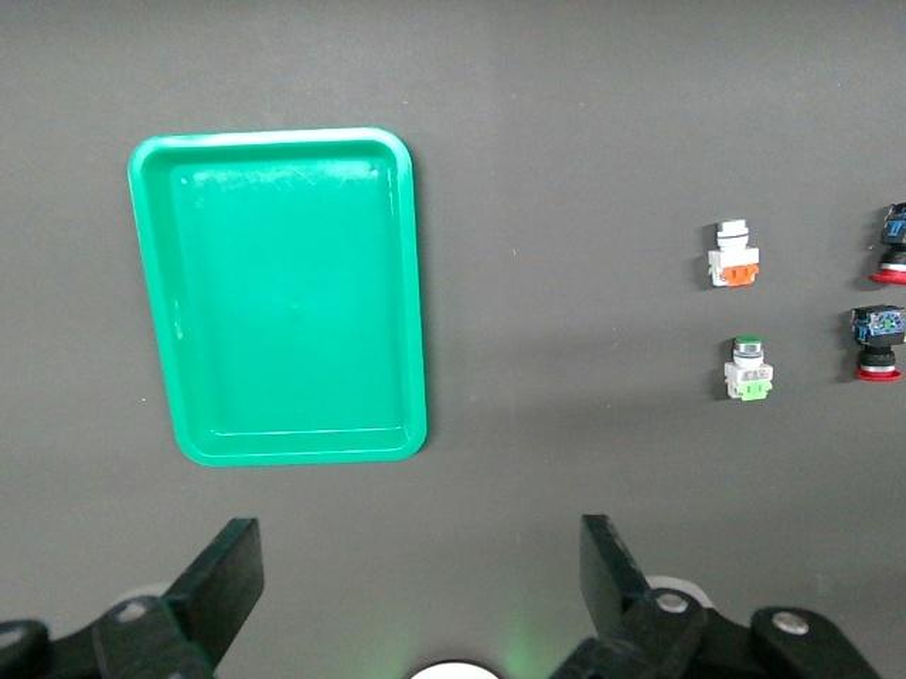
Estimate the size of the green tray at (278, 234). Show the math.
Actual span: about 33.1 cm
Edges: (268, 132), (287, 463)
Apparent span = sqrt((287 - 268)^2 + (463 - 132)^2) = 332 px
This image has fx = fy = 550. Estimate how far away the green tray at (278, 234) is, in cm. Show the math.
Distance from the camera = focal length * actual span / apparent span = 550 * 33.1 / 332 = 54.8 cm
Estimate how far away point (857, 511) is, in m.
0.63
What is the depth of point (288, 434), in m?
0.60
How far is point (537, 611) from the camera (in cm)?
66.2
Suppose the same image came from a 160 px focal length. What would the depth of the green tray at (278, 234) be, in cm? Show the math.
Distance from the camera = focal length * actual span / apparent span = 160 * 33.1 / 332 = 16.0 cm
